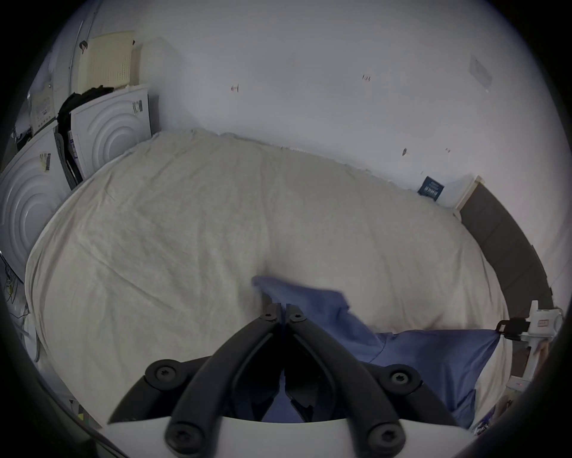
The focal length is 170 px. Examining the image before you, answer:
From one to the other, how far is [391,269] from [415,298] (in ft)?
0.317

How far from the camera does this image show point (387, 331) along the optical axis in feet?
0.792

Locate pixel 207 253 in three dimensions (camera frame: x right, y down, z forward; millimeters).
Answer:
(-143, 43, 287)

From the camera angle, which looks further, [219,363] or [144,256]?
[144,256]

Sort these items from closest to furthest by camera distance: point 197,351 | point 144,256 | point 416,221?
point 197,351
point 144,256
point 416,221

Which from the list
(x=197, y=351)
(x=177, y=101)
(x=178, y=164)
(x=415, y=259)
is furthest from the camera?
(x=177, y=101)

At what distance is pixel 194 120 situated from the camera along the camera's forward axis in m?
0.825

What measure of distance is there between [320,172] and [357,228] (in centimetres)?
30.0

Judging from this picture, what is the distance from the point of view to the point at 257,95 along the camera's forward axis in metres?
0.697

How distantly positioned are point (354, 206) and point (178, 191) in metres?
0.511

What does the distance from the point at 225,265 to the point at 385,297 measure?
31.6 centimetres

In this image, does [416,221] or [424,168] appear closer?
[416,221]

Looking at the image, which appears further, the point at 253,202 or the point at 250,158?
the point at 250,158

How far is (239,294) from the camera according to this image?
9.79 inches

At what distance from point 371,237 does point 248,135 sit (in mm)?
838

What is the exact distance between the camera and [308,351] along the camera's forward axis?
0.201ft

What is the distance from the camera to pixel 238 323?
0.219m

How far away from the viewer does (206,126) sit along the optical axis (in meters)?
0.851

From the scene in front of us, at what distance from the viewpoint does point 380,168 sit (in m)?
0.830

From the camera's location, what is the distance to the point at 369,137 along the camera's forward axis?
0.735m

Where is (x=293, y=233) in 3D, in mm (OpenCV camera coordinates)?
(15, 9, 361)

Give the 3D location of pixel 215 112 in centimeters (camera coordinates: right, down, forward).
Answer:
(-41.5, -68.8, 78.3)

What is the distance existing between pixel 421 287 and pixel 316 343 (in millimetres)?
424
